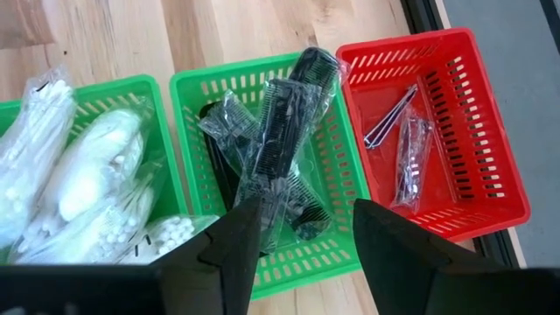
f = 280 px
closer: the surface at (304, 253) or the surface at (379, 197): the surface at (304, 253)
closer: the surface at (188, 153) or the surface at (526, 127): the surface at (188, 153)
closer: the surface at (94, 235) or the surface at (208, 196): the surface at (94, 235)
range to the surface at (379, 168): 25 cm
